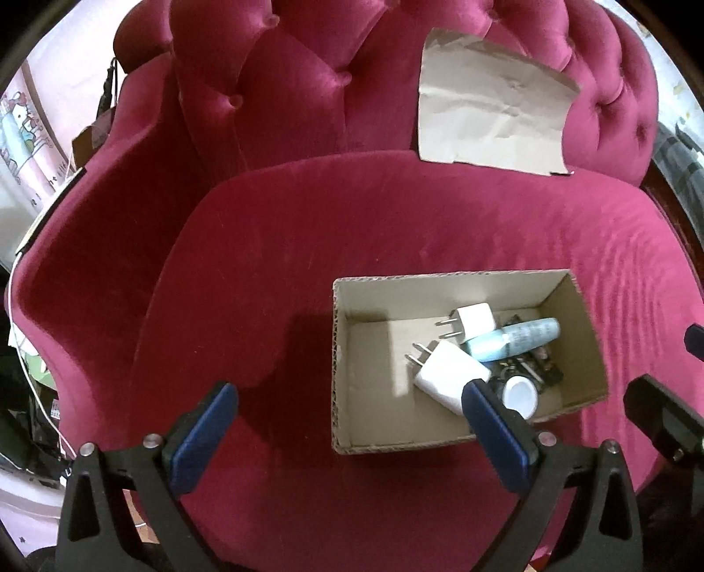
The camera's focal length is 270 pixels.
Input: Length of the straight line joining the surface at column 497, row 309 and the surface at column 481, row 107? (Unit: m) Roughly is fine. Number only.
Output: 0.34
Input: closest to cam between the surface at column 137, row 429 and the surface at column 335, row 407?
Output: surface at column 335, row 407
Input: Tell me the distance from the viewpoint to the surface at column 368, row 411. (Unit: m) Roughly is fine. Number only.
Output: 0.21
Input: Which has the larger distance to the camera, the surface at column 497, row 309 or the surface at column 148, row 229?
Output: surface at column 148, row 229
Input: Looking at this photo, would you say the surface at column 515, row 257 is nearer to the camera than the surface at column 481, row 107?
Output: yes
Input: Next, the distance between the surface at column 515, row 257 and the surface at column 137, row 429. (Unit: m) Roughly is fine. Number only.
Output: 0.48
